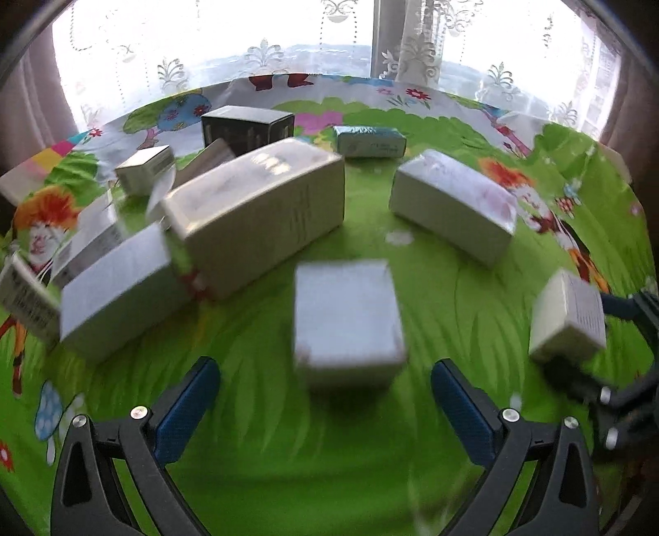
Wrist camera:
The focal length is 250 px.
Measured from the camera, the closer of the surface at (301,221) and the surface at (213,152) is the surface at (301,221).
Relative to the camera, the surface at (213,107) sits at a depth of 31 cm.
The surface at (277,80) lies at roughly 32 cm from the camera.
